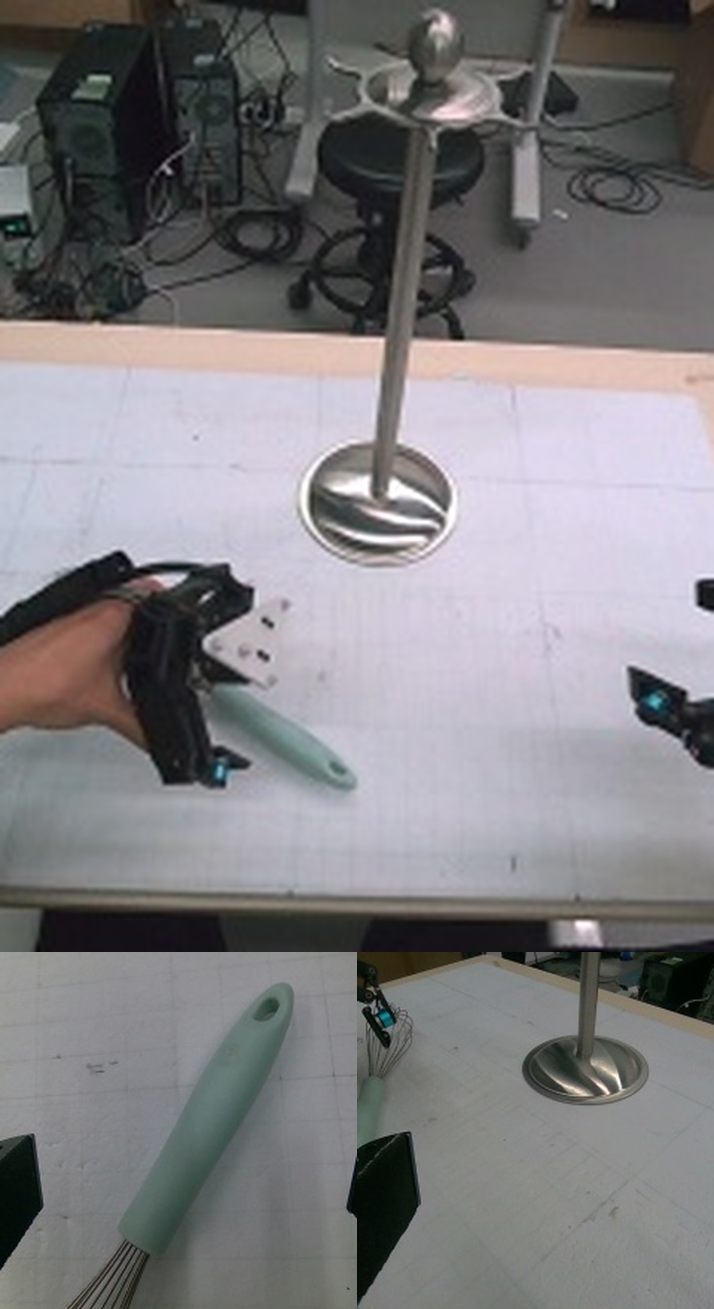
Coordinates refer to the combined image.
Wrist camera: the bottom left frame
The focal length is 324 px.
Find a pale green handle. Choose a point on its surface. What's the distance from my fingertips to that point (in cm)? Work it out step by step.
Where the fingertips would meet: pixel (189, 1151), depth ≈ 11.4 cm
Pale green handle: pixel (211, 1126), depth ≈ 12.8 cm
Ahead = object depth − fingertip depth = 12.8 − 11.4 = 1.4 cm
Right of the fingertips ≈ 1.0 cm
Down from the fingertips ≈ -0.9 cm
Straight-line distance = √(ahead² + right² + down²) = √(1.4² + 1.0² + (-0.9)²) = 1.9 cm
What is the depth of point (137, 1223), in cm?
12.4
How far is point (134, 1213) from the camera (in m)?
0.127
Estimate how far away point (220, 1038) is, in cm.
15.4
